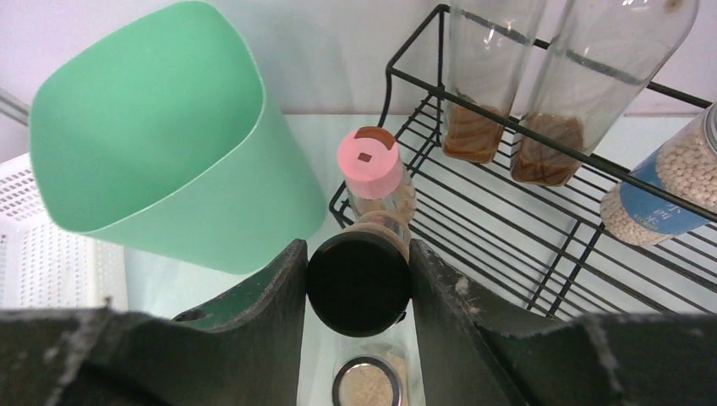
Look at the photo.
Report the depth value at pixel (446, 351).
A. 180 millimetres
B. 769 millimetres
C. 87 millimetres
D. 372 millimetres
C

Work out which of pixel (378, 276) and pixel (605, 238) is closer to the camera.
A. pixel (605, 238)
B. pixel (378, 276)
B

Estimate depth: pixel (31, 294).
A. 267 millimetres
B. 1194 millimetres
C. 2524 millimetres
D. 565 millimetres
D

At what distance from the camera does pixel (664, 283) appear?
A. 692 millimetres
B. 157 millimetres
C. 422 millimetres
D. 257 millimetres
C

